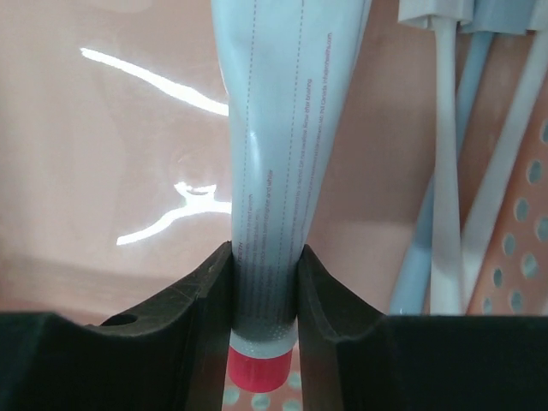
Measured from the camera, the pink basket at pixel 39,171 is 19.0 cm away.
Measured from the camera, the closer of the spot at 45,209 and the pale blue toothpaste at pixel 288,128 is the pale blue toothpaste at pixel 288,128.
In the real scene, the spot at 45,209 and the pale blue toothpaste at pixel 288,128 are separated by 16.0 cm, point to point.
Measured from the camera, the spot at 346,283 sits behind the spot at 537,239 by 5.7 cm.
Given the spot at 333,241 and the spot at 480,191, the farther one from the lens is the spot at 333,241.
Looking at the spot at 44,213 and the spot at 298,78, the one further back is the spot at 44,213.
